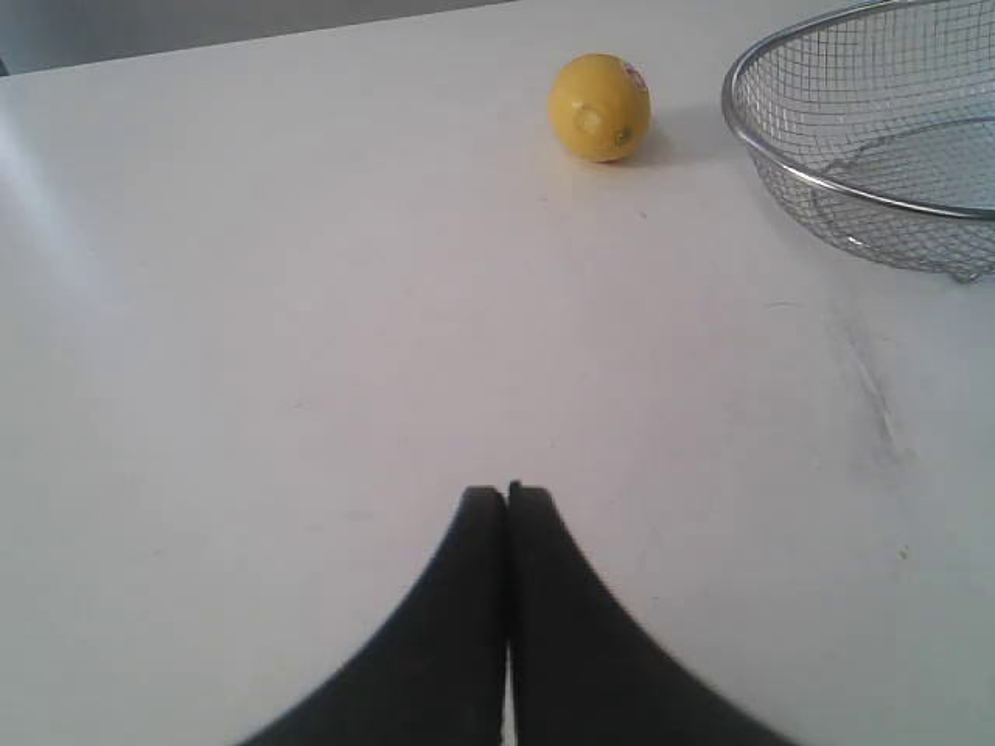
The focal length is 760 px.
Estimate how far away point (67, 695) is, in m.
0.24
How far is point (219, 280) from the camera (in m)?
0.40
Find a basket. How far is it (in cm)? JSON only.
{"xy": [862, 109], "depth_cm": 41.2}
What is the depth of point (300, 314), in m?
0.37
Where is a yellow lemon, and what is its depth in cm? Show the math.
Location: (599, 97)
Edges: (553, 84), (645, 130)
Apparent size = sqrt((645 - 553)^2 + (130 - 84)^2) = 103 px
Actual size ≈ 5.8 cm
Depth = focal length * actual size / apparent size = 760 * 5.8 / 103 = 42.8 cm
